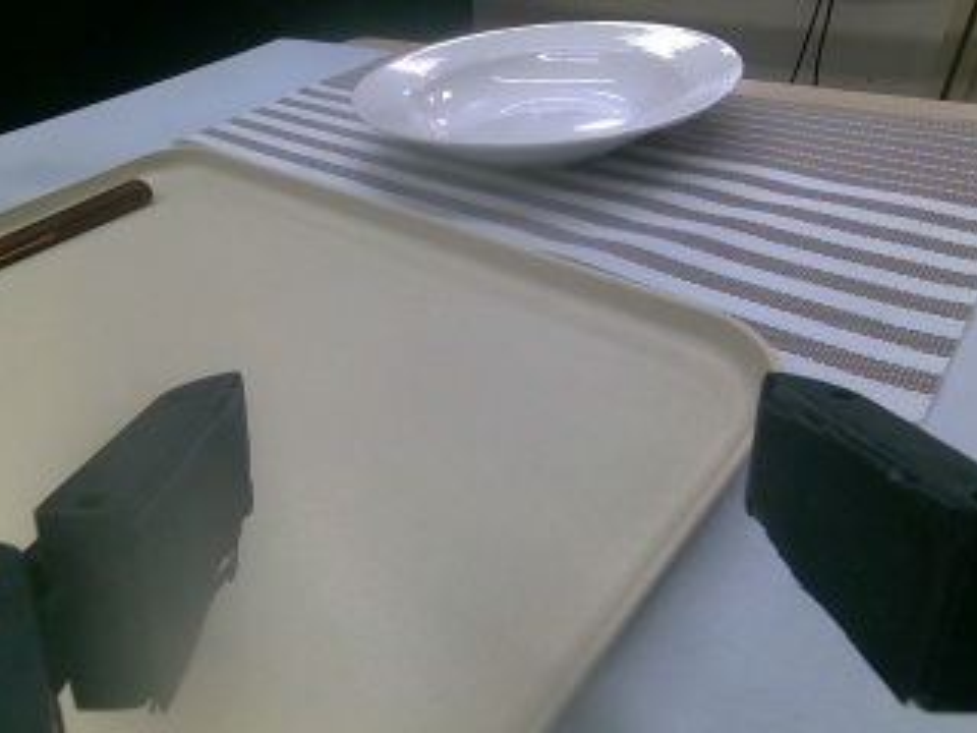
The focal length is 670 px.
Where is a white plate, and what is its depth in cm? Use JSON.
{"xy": [535, 96], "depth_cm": 41.1}
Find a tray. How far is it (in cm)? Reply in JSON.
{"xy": [499, 401], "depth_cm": 21.1}
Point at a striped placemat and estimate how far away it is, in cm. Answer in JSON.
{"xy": [813, 218], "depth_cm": 28.1}
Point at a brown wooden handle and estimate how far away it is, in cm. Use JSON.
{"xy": [29, 239], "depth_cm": 33.4}
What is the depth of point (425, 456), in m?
0.197
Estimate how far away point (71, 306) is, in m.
0.291
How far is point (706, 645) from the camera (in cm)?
14.7
